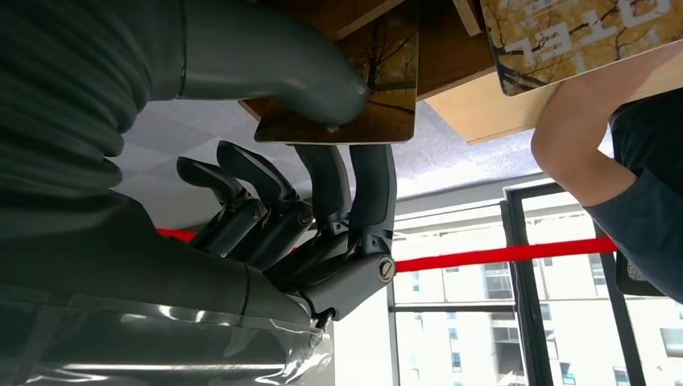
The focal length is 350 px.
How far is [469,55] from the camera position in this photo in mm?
109

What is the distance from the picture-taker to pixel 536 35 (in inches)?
3.63

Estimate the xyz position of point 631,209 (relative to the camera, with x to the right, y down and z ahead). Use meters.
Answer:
(0.378, 0.015, 0.445)

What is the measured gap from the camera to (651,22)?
0.080m

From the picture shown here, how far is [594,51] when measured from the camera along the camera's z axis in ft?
0.282

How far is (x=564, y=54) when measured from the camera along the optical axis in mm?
89

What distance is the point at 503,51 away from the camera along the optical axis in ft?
0.319

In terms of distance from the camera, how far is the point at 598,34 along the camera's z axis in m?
0.085

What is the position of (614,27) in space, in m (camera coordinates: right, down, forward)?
(0.066, -0.041, 0.083)

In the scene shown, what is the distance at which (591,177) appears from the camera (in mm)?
438

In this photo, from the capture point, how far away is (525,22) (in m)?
0.093

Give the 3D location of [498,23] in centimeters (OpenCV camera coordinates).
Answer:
(4.5, -4.9, 9.7)
